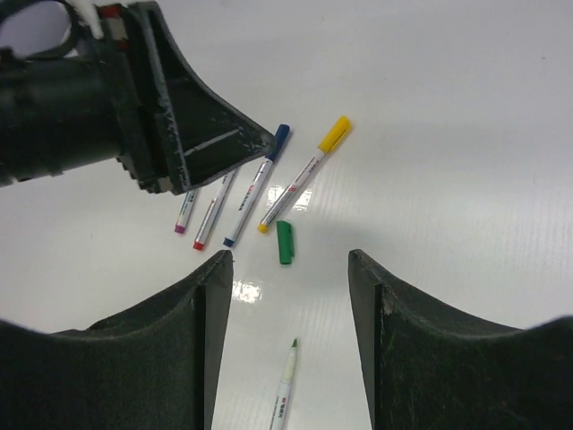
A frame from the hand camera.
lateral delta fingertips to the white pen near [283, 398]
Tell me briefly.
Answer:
0.6 centimetres left or so.
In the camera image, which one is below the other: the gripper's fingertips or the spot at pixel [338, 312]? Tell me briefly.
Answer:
The spot at pixel [338, 312] appears below the gripper's fingertips in the camera image.
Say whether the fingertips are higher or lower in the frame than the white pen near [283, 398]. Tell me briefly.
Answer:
The fingertips are higher in the frame.
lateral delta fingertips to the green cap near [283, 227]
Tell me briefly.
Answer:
0.7 centimetres left or so.
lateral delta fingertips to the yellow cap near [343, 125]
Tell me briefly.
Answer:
5.1 centimetres right or so.
